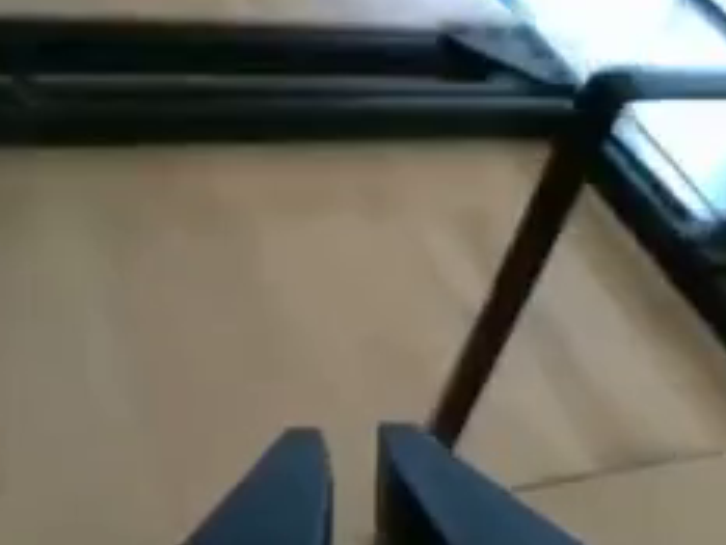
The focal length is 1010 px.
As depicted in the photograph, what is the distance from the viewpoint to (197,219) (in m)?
0.411

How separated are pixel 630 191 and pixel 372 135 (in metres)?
0.125

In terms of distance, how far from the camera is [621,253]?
478mm

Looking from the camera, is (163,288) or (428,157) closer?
(163,288)

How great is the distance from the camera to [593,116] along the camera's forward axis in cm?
19.6

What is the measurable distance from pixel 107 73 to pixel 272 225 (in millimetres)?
107

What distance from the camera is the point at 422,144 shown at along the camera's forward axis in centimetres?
50.0

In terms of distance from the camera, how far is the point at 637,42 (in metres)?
2.874

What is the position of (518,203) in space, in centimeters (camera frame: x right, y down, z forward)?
(7.1, -3.2, 48.2)

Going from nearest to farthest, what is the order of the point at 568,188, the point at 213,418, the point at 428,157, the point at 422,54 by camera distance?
the point at 568,188
the point at 213,418
the point at 428,157
the point at 422,54

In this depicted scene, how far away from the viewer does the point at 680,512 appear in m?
0.302

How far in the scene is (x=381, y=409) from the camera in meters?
0.361

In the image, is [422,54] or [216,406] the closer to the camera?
[216,406]

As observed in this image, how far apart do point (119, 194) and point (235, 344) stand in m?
0.090

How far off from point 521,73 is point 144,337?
27.5 centimetres

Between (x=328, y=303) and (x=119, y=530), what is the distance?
134mm

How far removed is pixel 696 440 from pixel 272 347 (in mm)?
165

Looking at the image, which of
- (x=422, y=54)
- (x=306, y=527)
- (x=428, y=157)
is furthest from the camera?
(x=422, y=54)

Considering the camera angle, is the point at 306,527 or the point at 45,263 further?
the point at 45,263

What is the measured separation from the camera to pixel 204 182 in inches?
16.96

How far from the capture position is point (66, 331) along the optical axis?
0.346 meters

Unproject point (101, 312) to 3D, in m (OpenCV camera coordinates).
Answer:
(-0.095, 0.015, 0.357)

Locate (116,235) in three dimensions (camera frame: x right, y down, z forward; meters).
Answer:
(-0.097, -0.015, 0.391)
